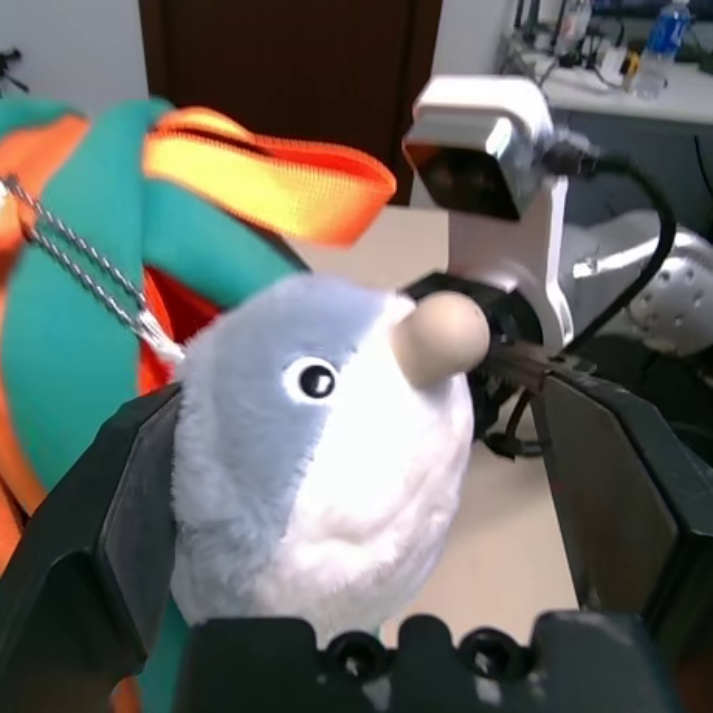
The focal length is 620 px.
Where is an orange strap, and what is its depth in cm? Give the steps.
Position in the image: (315, 192)
Opposite edges: (146, 145), (379, 209)
Size in the image = √((379 − 146)² + (209 − 145)²) = 242 px
True size ≈ 6.6 cm
Depth = focal length × true size ÷ size in the image = 620 × 6.6 ÷ 242 = 16.9 cm
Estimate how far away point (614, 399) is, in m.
0.102
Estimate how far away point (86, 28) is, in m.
2.109
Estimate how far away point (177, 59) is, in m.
2.106
